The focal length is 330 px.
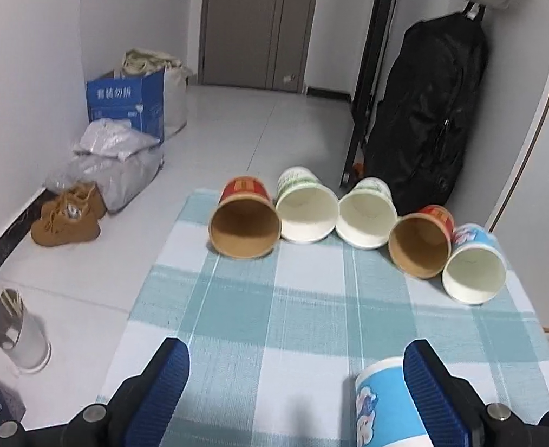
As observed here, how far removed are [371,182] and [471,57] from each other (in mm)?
363

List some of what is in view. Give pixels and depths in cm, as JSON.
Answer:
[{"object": "black backpack", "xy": [426, 119], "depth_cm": 55.7}, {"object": "checked table", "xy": [296, 325], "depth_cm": 28.4}]

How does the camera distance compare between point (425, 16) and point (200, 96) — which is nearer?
point (425, 16)

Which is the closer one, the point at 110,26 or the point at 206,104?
the point at 110,26

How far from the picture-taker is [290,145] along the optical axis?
169.8 centimetres

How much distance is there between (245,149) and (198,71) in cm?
138.5

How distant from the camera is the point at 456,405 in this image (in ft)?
0.218

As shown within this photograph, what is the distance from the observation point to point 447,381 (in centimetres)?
7.7

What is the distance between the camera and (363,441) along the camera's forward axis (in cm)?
16.3

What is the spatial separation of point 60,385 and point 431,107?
0.963m

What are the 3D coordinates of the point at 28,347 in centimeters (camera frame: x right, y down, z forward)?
(-54.8, 25.0, 55.0)

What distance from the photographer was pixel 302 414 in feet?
0.701

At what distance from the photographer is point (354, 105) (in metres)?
2.362

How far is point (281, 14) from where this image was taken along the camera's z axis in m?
2.214

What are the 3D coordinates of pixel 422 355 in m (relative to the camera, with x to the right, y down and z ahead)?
(0.047, 0.041, 0.093)

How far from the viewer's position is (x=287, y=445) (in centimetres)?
19.3

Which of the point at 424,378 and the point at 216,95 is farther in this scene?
the point at 216,95

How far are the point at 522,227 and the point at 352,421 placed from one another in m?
0.512
